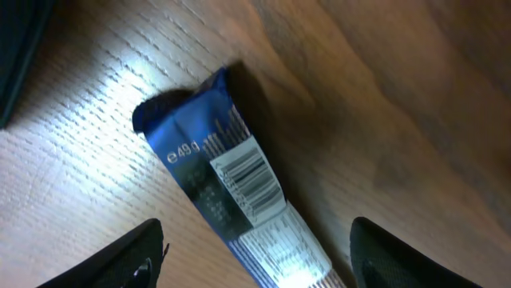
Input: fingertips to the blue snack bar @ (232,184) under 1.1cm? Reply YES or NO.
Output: NO
